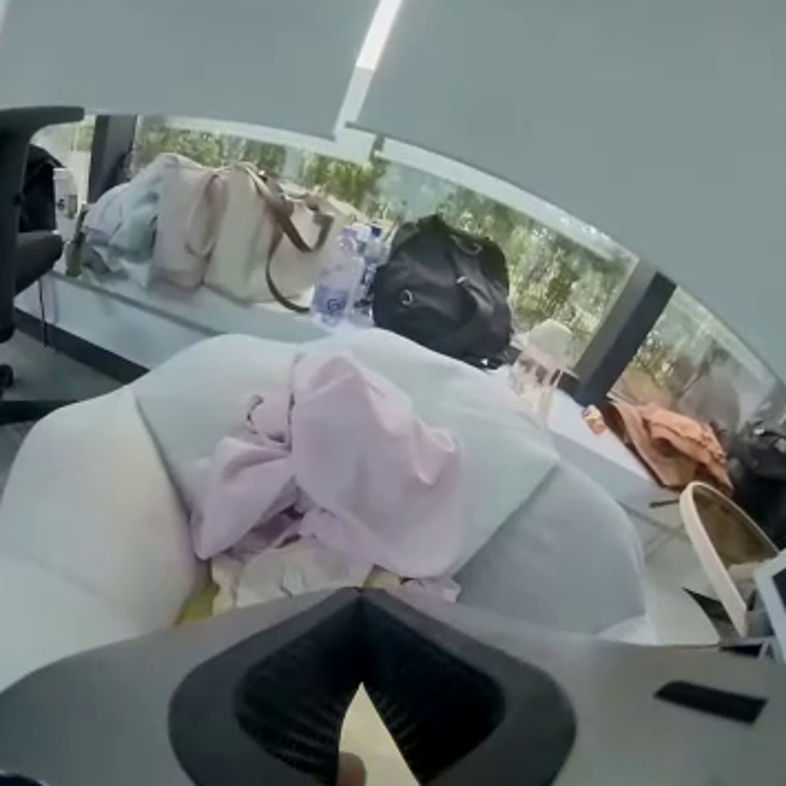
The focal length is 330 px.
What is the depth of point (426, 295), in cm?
67.2
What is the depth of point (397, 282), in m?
0.681
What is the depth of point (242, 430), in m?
0.403
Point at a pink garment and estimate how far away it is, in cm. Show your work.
Location: (333, 452)
Opposite edges: (325, 545), (343, 353)
Size in pixels = sqrt((343 - 325)^2 + (545 - 353)^2) = 193 px
Real size ≈ 22.9 cm
Depth = focal length * real size / size in pixels = 330 * 22.9 / 193 = 39.2 cm
